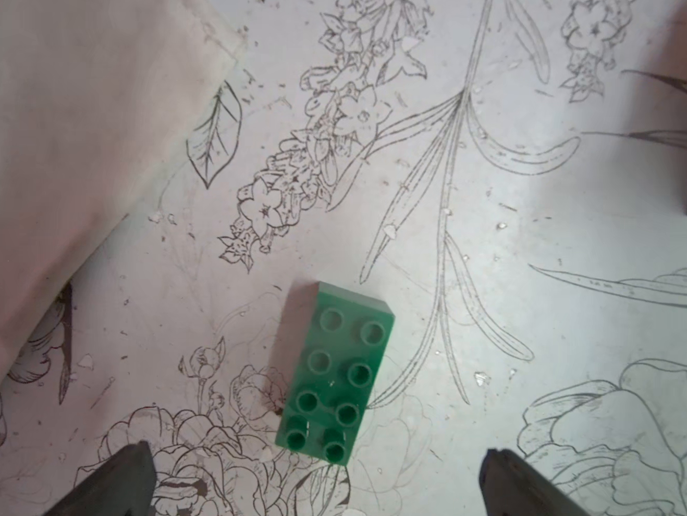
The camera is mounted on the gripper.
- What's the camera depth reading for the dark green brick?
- 13.8cm
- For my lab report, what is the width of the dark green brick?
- 3.1cm
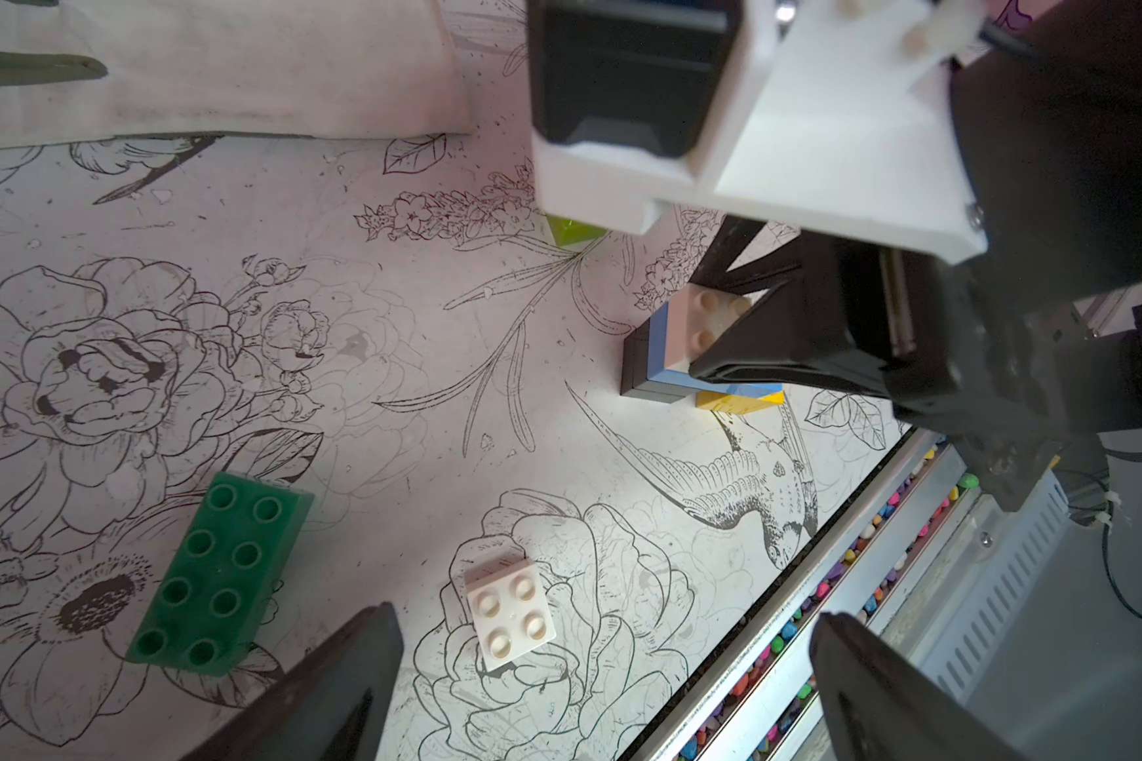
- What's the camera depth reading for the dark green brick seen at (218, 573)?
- 16.4cm
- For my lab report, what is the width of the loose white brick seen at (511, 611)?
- 3.2cm
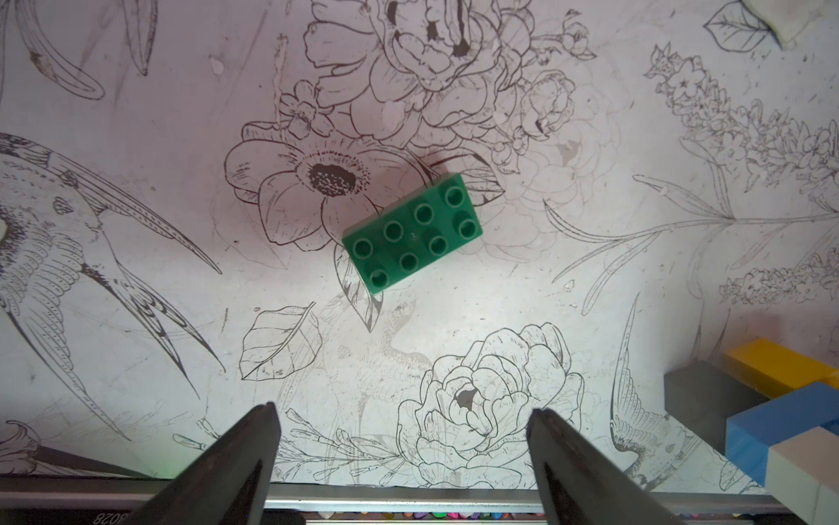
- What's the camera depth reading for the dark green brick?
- 14.0cm
